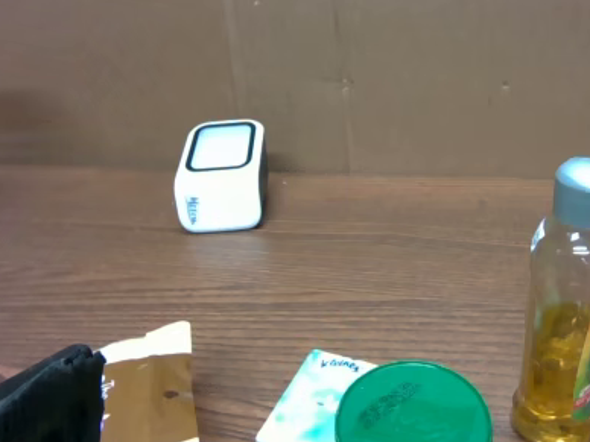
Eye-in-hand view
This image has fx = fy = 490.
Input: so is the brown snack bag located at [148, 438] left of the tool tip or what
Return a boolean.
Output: true
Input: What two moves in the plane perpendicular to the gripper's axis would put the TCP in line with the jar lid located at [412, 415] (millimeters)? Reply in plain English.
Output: To line the gripper up with the jar lid located at [412, 415] in its own frame, it should move 21 millimeters to the right and 101 millimeters down.
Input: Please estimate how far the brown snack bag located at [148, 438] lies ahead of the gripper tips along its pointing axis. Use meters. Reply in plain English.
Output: Looking down the gripper's axis, the fingertips are behind the brown snack bag located at [148, 438] by 0.085 meters.
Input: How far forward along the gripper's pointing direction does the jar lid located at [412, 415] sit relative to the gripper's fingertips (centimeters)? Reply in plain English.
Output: The jar lid located at [412, 415] lies ahead of the gripper tips, along the gripper axis, by 7.9 centimeters.
